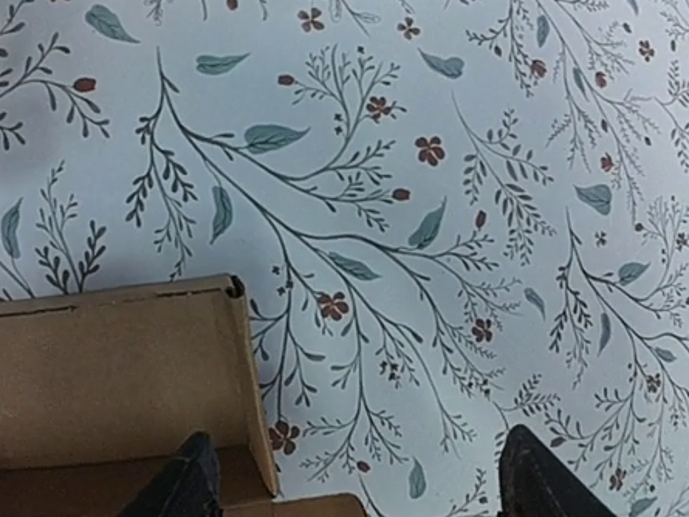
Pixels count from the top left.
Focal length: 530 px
Measured at the fingertips, my distance to the plain brown paper box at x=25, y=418 is 208 millimeters.
